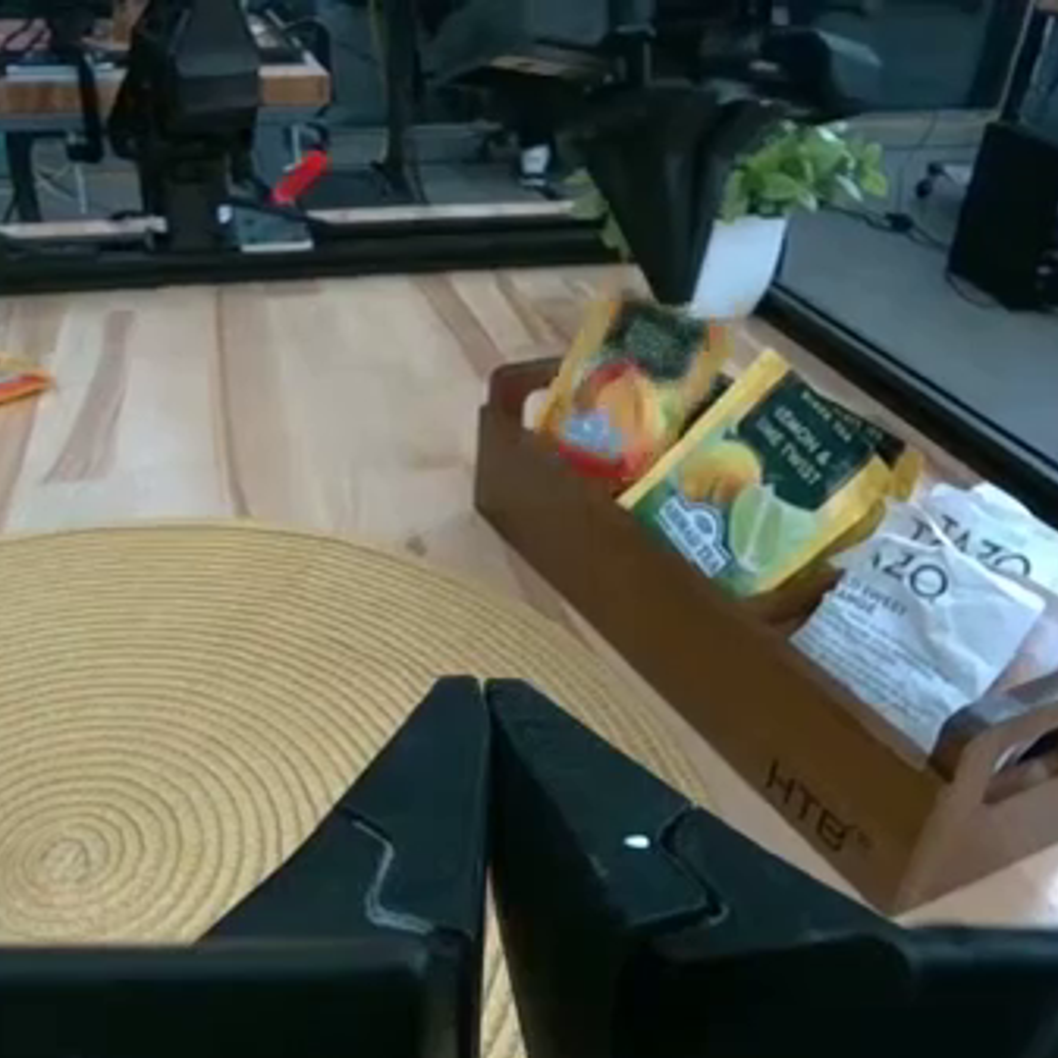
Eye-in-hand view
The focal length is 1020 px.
Q1. i wonder if the white sachet at x=915, y=632 is wider than 2 centimeters
Reply YES or NO.
A1. YES

Q2. Estimate how far from the lens the brown wooden tray is.
A2. 25.8 centimeters

Q3. What's the range from the camera to the white sachet at x=915, y=632?
A3. 27.7 centimeters

